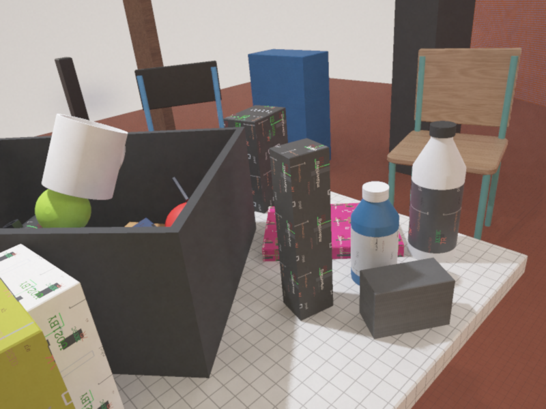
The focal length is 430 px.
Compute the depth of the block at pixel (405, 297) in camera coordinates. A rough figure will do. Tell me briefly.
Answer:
0.44 m.
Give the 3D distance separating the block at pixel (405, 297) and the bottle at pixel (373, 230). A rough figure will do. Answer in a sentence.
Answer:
They're about 0.09 m apart.
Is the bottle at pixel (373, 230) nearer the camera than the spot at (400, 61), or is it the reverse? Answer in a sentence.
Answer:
Pretty sure it's the bottle at pixel (373, 230).
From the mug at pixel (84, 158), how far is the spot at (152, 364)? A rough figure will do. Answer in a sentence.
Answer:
They're about 0.25 m apart.
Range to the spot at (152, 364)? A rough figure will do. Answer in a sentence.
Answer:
The spot at (152, 364) sits about 0.43 m away.
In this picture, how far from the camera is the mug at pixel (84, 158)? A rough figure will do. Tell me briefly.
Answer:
0.50 m or so.
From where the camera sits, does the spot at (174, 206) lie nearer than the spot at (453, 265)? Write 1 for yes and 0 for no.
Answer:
0
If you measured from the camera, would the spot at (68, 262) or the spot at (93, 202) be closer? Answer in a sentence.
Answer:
The spot at (68, 262) is the nearer one.
